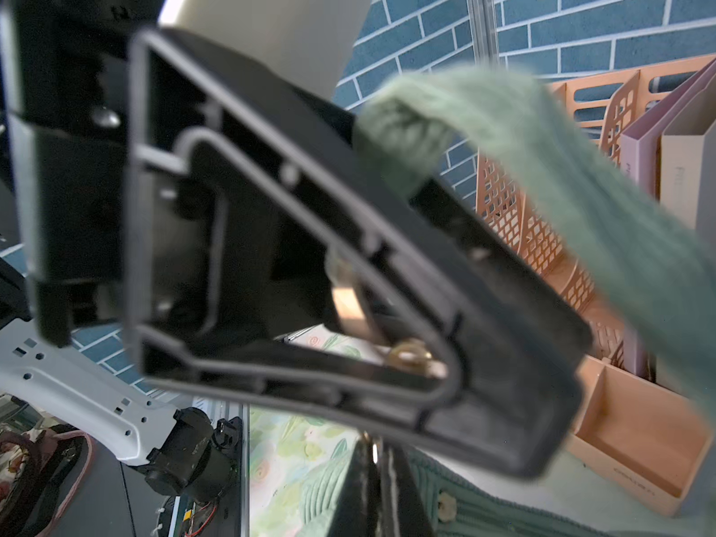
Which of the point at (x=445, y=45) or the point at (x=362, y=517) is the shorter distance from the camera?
The point at (x=362, y=517)
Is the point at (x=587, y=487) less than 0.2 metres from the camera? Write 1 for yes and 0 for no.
0
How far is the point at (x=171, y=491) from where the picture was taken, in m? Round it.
0.40 metres
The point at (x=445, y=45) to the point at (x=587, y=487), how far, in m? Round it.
0.69 metres
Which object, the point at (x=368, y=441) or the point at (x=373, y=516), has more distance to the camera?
The point at (x=368, y=441)
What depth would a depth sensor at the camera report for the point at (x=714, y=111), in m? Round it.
0.21 metres
